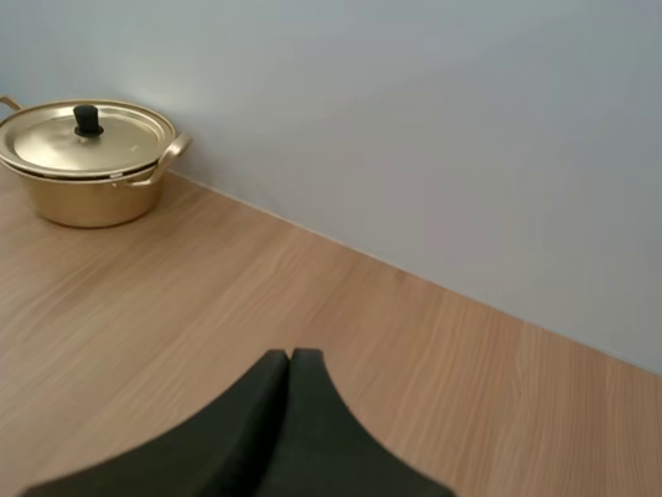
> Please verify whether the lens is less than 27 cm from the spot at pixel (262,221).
No.
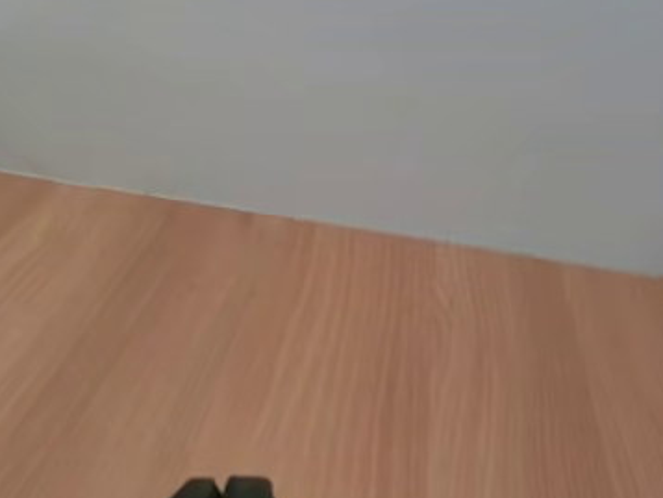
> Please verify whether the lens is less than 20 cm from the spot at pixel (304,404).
No.
